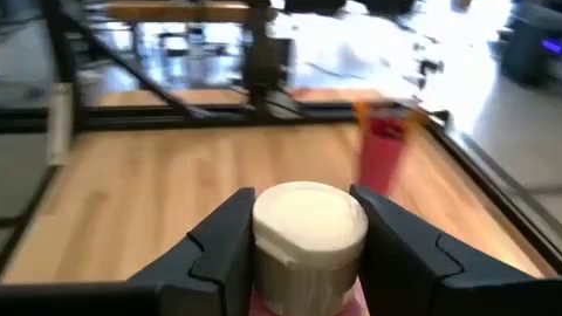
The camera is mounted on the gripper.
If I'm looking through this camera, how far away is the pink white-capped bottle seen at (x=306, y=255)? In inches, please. That's 3.1in.
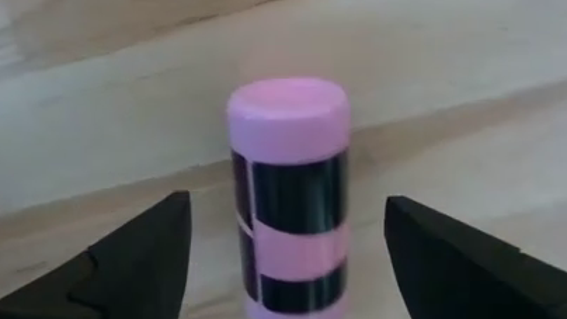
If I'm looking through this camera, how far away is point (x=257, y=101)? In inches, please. That's 4.8in.
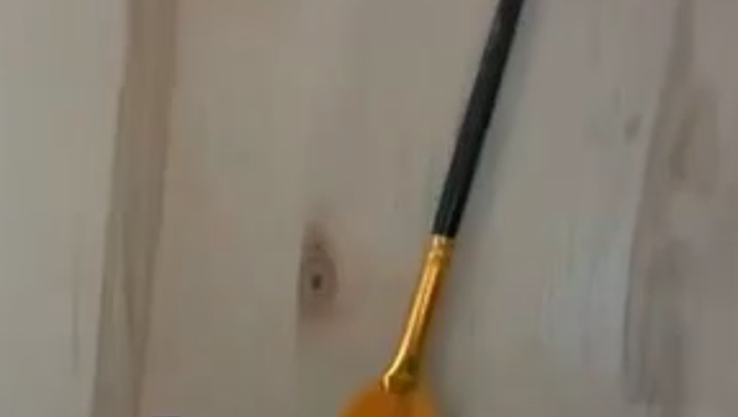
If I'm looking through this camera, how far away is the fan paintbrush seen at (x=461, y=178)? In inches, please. That's 6.9in.
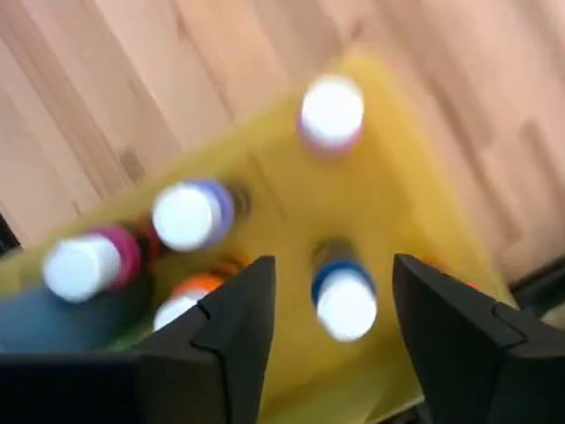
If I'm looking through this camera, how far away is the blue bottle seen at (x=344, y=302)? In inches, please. That's 6.9in.
